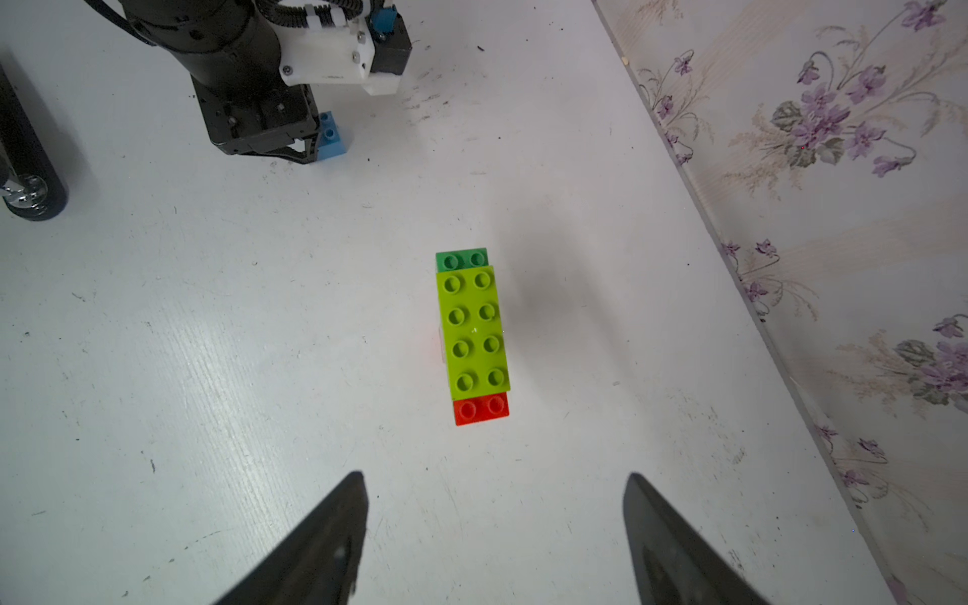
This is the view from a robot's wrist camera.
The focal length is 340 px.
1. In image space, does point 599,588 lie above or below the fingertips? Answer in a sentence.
In the photo, point 599,588 is below the fingertips.
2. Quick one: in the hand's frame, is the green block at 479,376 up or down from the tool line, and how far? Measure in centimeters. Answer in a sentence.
For the arm to point straight at the green block at 479,376, its up/down shift in the end effector's frame is 2.5 cm down.
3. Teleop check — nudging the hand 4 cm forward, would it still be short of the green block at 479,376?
yes
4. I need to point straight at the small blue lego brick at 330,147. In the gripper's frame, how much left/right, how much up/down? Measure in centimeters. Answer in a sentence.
To line the gripper up with the small blue lego brick at 330,147 in its own frame, it should move 15.4 cm left and 6.5 cm up.
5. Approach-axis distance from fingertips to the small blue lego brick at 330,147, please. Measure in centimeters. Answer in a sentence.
Projected onto the approach axis, the distance from the fingertips to the small blue lego brick at 330,147 comes to 28.8 cm.
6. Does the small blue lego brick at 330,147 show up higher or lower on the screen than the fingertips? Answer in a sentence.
In the photo, the small blue lego brick at 330,147 appears higher than the fingertips.
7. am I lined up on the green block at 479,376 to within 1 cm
no
